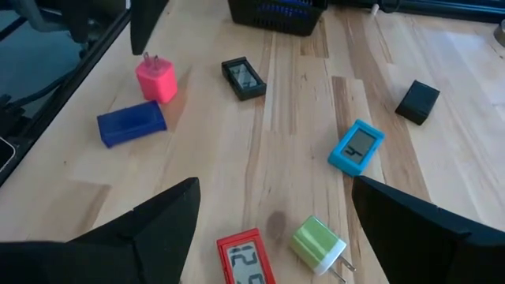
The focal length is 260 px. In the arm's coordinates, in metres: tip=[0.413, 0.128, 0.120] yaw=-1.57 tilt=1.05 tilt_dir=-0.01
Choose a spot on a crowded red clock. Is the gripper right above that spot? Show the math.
Crowded red clock: at (248, 258)
Where the gripper would land: (267, 260)
Gap right in the image ≈ -0.014 m
Gap up in the image ≈ 0.001 m
Image right, in the arm's axes = (cos(yaw), sin(yaw)) = (cos(-1.57), sin(-1.57)) = (0.001, -1.000)
Image up, in the arm's axes = (-sin(yaw), cos(yaw)) = (1.000, 0.001)
Move = gap right · image right + gap up · image up = -0.014 · (0.001, -1.000) + 0.001 · (1.000, 0.001) = (0.001, 0.014) m
Target = tip + move = (0.413, 0.128) + (0.001, 0.014) = (0.414, 0.142) m
Distance to move = √(0.001² + 0.014²) = 0.014 m
Lined up (within 0.02 m)? 0.014 < 0.02, so yes
